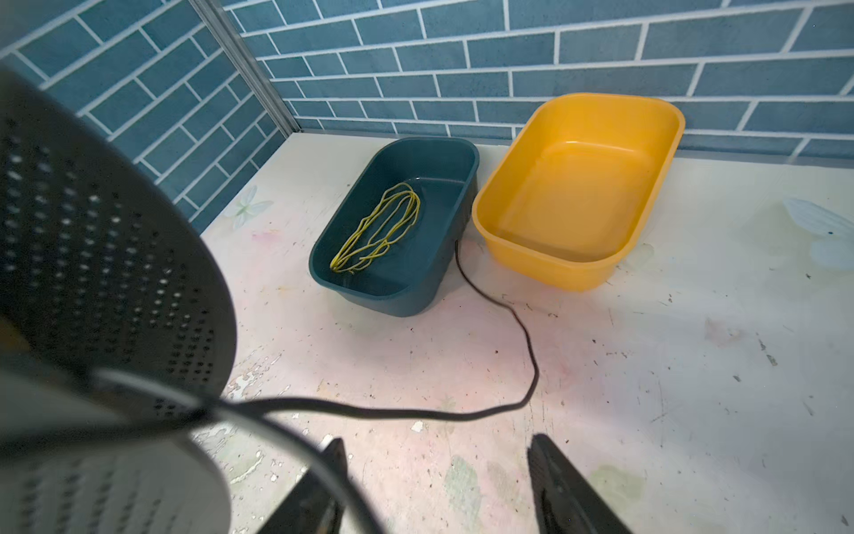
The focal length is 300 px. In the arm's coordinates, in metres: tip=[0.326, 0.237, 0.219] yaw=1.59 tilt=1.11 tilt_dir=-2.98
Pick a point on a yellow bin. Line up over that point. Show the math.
Yellow bin: pixel (561, 208)
Where the gripper would land: (497, 487)
Offset right in the picture: about 0.118 m
Offset up in the picture: about 0.276 m
Picture right, in the arm's axes = (cos(yaw), sin(yaw)) = (cos(1.59), sin(1.59)) = (-0.019, 1.000)
Picture up, in the arm's axes = (-sin(yaw), cos(yaw)) = (-1.000, -0.019)
Move = offset right * picture right + offset up * picture up = 0.118 * (-0.019, 1.000) + 0.276 * (-1.000, -0.019) = (-0.278, 0.113) m
New position = tip + move = (0.326, 0.237) + (-0.278, 0.113) = (0.048, 0.350) m
Length of the move = sqrt((-0.278)^2 + 0.113^2) = 0.300 m
Lined up before moving (within 0.02 m)? 0.300 >= 0.02, so no
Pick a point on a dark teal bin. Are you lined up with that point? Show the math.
Dark teal bin: pixel (443, 154)
Where the gripper would land: (497, 487)
Offset right in the picture: about -0.024 m
Offset up in the picture: about 0.375 m
Picture right, in the arm's axes = (cos(yaw), sin(yaw)) = (cos(1.59), sin(1.59)) = (-0.019, 1.000)
Picture up, in the arm's axes = (-sin(yaw), cos(yaw)) = (-1.000, -0.019)
Move = offset right * picture right + offset up * picture up = -0.024 * (-0.019, 1.000) + 0.375 * (-1.000, -0.019) = (-0.375, -0.031) m
New position = tip + move = (0.326, 0.237) + (-0.375, -0.031) = (-0.049, 0.206) m
Length of the move = sqrt((-0.375)^2 + (-0.031)^2) = 0.376 m
Lined up (within 0.02 m)? 0.376 >= 0.02, so no
